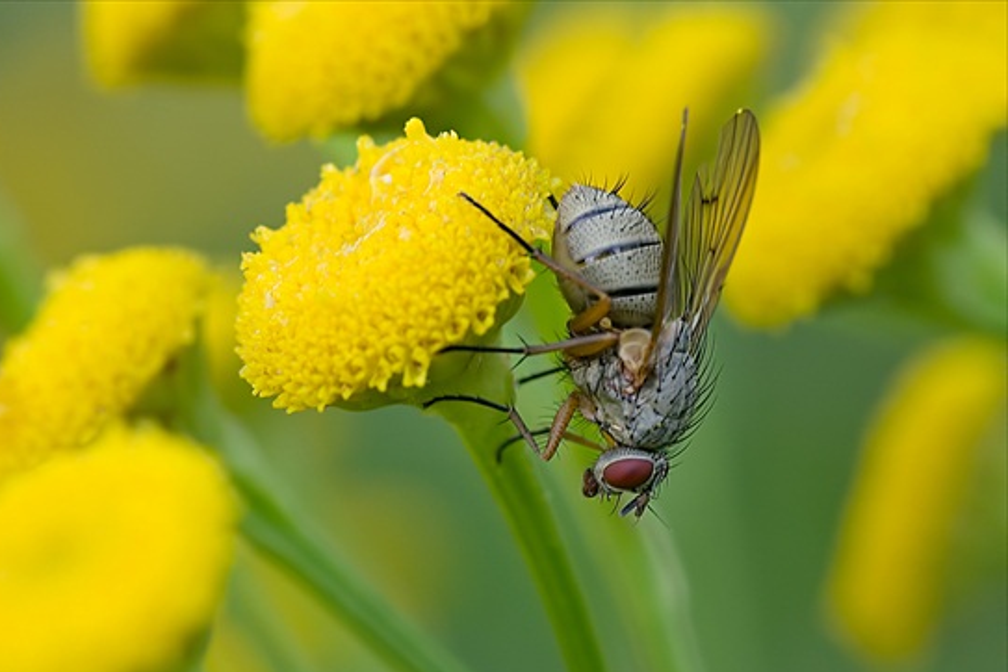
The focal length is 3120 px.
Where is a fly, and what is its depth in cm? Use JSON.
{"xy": [641, 314], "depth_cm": 7.9}
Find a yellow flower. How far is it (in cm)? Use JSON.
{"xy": [73, 585], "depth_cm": 8.0}
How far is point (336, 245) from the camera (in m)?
0.076
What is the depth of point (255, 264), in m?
0.077
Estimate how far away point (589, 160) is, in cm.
10.1
